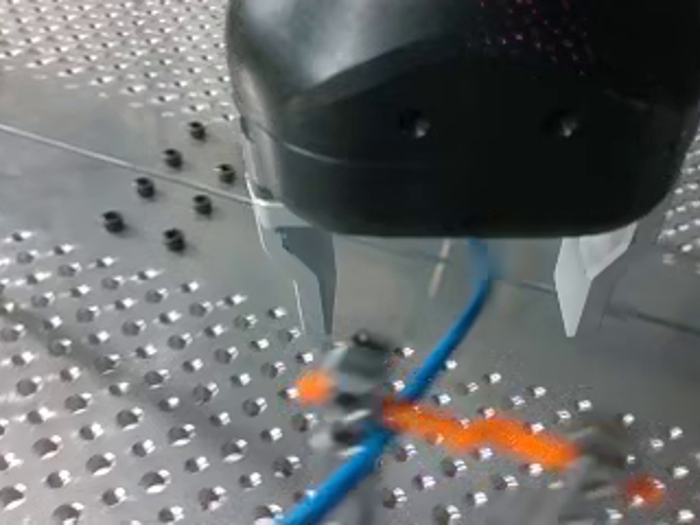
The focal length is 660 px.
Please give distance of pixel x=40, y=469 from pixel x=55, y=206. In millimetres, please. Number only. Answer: 147
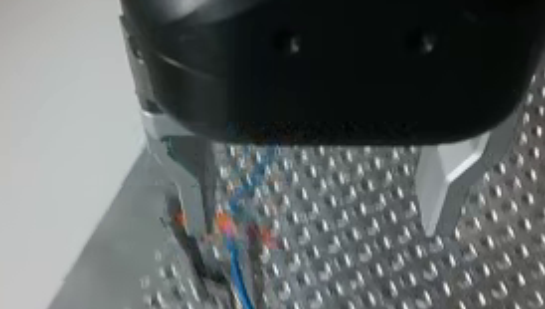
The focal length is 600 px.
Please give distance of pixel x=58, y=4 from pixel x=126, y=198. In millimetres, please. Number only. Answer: 254
